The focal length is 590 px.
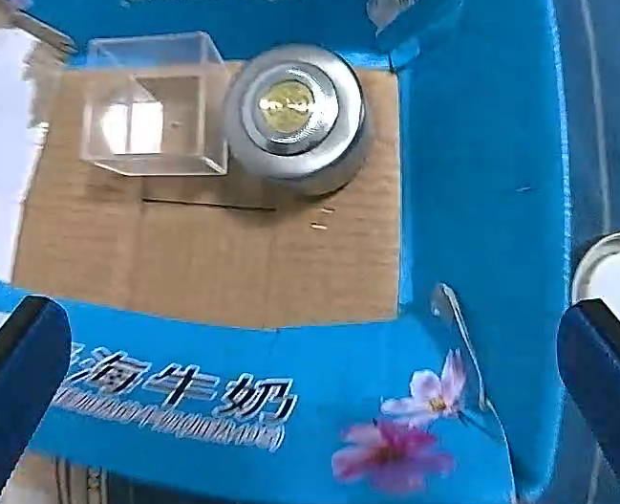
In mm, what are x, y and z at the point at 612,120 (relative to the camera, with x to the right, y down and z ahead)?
(173, -68, 300)

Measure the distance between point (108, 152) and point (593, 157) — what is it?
11.06 inches

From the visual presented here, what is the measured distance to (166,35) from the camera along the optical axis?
0.32 m

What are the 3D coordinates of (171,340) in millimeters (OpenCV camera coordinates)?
(-72, 49, 307)

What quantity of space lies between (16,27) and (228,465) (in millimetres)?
280

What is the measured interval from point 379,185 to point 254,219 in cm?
7.0

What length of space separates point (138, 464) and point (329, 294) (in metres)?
0.14

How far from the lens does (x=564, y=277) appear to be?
19.4 centimetres

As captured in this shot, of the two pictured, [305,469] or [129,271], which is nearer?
[305,469]

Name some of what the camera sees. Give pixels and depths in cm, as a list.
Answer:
- blue milk carton (470,155): 25.4 cm

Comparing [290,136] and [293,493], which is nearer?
[293,493]

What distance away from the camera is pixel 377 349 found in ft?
0.94

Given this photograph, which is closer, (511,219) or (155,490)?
(511,219)

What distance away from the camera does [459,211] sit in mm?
262

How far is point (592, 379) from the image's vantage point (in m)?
0.10

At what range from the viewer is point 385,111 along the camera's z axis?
31.1cm

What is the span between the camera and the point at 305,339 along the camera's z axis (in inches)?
11.85

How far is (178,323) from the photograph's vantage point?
0.32 metres
